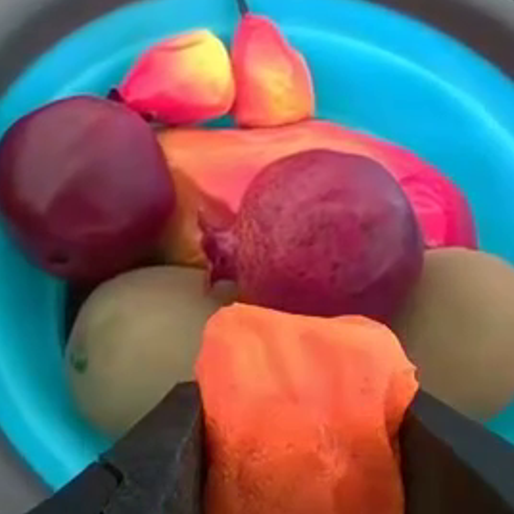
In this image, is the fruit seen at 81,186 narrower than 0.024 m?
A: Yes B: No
B: No
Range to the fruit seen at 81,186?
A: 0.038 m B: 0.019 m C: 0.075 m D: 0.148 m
D: 0.148 m
